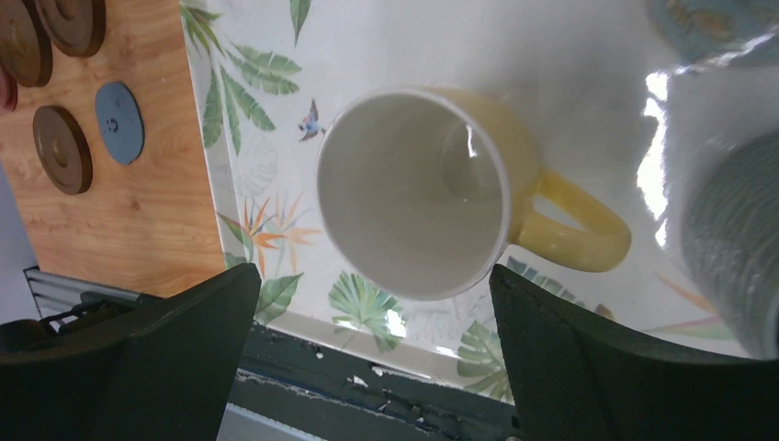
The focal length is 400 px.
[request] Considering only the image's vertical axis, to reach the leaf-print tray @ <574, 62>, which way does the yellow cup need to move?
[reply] up
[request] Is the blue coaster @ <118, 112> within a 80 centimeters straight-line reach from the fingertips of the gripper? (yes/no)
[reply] Yes.
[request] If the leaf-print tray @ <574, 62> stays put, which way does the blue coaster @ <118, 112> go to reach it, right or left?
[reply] right
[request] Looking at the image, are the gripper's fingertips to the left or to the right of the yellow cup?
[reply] left
